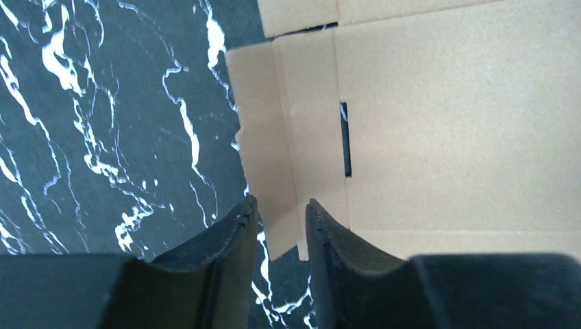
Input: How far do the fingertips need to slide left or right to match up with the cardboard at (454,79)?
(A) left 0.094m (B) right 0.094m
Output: B
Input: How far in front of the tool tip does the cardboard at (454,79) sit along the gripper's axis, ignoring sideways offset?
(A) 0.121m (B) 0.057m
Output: B
